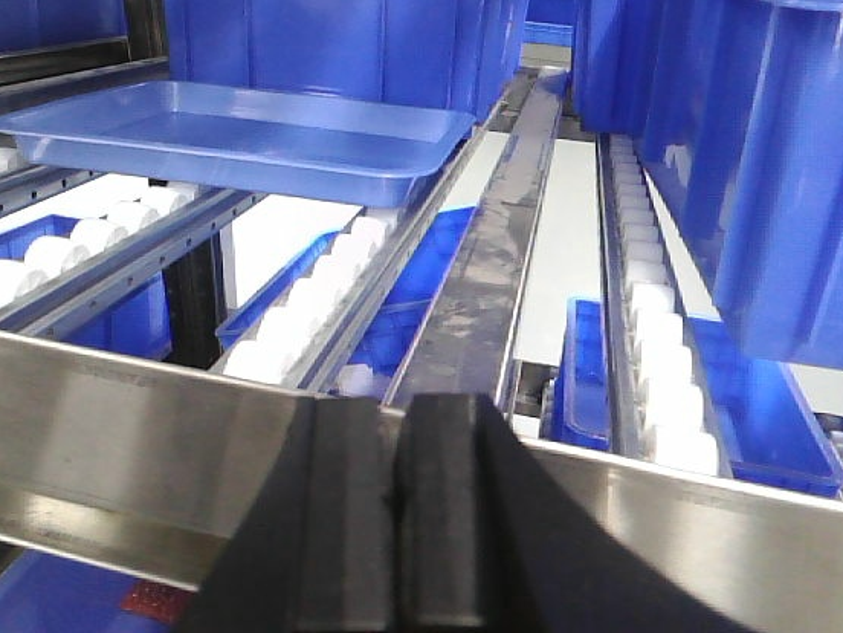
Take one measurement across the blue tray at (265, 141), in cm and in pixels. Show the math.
Real span ≈ 32.8 cm
Edges: (16, 112), (443, 162)
Apparent span = √((443 − 16)² + (162 − 112)²) = 430 px
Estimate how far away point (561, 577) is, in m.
0.07
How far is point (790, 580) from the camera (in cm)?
22.6
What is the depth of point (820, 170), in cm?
32.2
